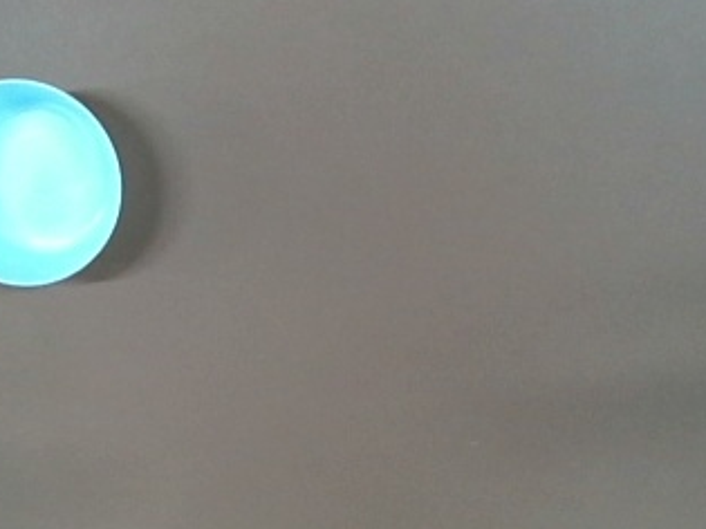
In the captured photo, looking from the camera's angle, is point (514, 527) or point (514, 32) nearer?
point (514, 32)

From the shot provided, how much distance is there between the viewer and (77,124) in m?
0.521

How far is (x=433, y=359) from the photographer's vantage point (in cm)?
55.4

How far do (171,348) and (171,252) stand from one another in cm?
6.3

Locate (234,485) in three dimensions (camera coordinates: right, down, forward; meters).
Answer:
(-0.079, 0.146, 0.565)

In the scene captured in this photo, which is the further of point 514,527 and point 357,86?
point 514,527

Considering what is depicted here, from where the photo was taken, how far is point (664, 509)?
1.882 ft

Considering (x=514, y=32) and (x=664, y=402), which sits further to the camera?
(x=664, y=402)

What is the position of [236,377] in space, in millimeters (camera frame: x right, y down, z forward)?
(-76, 73, 553)

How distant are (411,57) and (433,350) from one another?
180mm

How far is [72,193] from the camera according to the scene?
52.9cm

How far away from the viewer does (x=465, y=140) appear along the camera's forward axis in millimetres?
532

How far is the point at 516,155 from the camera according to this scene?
0.534m

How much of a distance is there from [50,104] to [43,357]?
163mm

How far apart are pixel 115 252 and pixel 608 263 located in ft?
0.999

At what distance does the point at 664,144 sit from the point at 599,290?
9.4 centimetres

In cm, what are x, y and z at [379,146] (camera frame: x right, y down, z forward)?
(1.5, -7.1, 53.1)

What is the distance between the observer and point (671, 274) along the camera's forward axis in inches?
21.59

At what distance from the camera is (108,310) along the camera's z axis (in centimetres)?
54.4

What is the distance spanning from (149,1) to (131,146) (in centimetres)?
8.8

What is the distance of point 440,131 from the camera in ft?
1.740
